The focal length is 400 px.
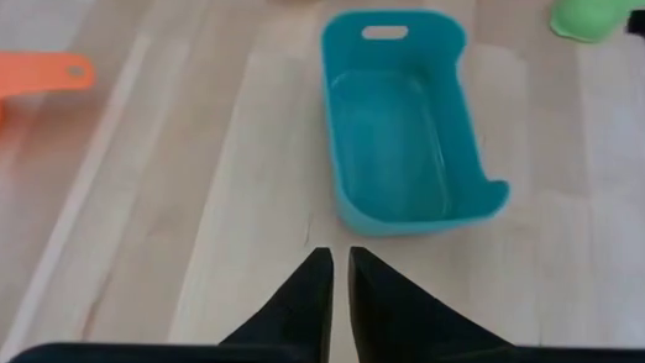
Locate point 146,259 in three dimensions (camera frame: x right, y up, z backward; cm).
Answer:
(-11.7, -5.2, -25.7)

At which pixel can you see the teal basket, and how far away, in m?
(403, 122), 0.320 m

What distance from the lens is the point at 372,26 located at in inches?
11.51

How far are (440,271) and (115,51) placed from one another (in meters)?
0.30

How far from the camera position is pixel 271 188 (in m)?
0.29

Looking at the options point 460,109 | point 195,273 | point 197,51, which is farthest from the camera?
point 197,51

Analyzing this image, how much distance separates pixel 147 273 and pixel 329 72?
187mm

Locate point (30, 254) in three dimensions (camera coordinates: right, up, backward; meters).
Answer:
(-0.191, -0.048, -0.248)

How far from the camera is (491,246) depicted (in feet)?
0.96

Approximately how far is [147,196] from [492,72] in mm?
299

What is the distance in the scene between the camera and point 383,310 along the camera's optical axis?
7.2 centimetres

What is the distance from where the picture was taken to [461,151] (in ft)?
0.95

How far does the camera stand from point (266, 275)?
26.4 centimetres

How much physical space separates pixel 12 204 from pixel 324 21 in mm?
280

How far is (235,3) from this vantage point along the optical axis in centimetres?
35.0

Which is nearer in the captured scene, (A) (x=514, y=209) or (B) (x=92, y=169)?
(B) (x=92, y=169)

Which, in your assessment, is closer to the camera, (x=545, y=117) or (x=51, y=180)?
(x=51, y=180)

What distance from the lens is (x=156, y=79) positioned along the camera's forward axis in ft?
1.02
